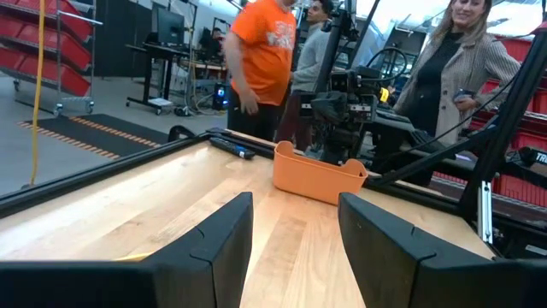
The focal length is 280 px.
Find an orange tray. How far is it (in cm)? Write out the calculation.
Location: (306, 176)
Endpoints: (274, 163), (361, 186)
Size in the image = sqrt((361 - 274)^2 + (186 - 163)^2) = 90 px
Physical size ≈ 19.4 cm
Distance from the camera = focal length * physical size / size in the image = 280 * 19.4 / 90 = 60.4 cm
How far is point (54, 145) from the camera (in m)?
2.340
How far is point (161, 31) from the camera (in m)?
3.776
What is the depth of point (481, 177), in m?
0.685
